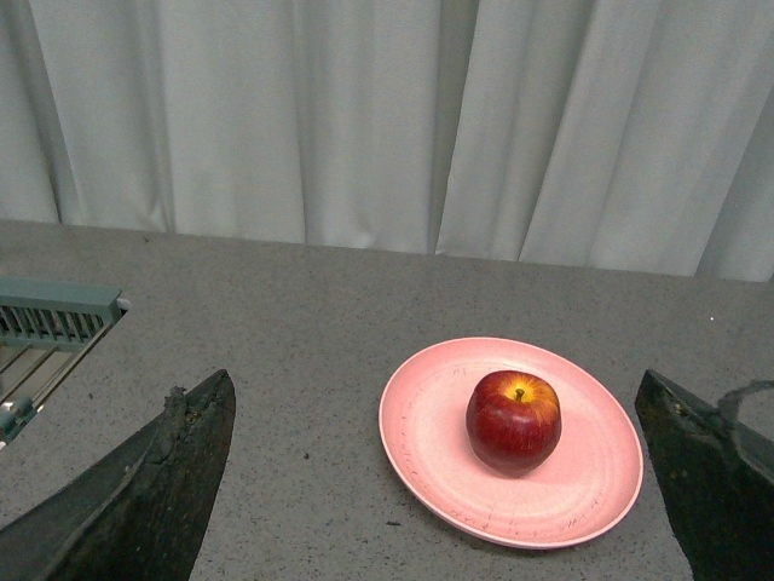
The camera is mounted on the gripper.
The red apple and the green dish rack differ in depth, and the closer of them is the red apple.
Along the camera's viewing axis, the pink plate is 0.407 metres out.
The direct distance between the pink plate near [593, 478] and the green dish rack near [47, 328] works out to 0.646 metres.
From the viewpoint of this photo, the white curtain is 0.626 metres away.
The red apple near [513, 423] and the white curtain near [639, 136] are 0.462 metres apart.
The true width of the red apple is 0.074 metres.
